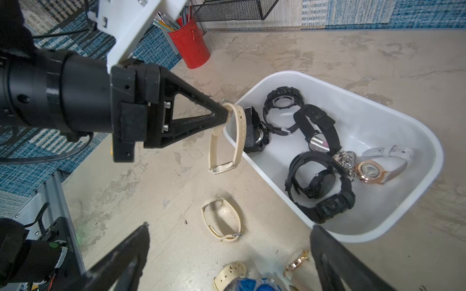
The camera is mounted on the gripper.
Question: With respect to the image's vertical axis, is the black watch at (x=334, y=205) displaced down or up from the beige watch at (x=233, y=108)?
Answer: down

Question: The beige watch at (x=233, y=108) is the destination. Which way should the black watch at (x=334, y=205) be pushed: left or right?
Answer: left

Question: Pretend the robot grabs the beige watch at (x=233, y=108) and brings it to the white storage box at (x=369, y=125). Does the gripper carry it left or right in the frame?
Answer: right

Question: Taking the white storage box at (x=369, y=125) as the starting point, is the black watch at (x=334, y=205) up or down in the frame?
Answer: down

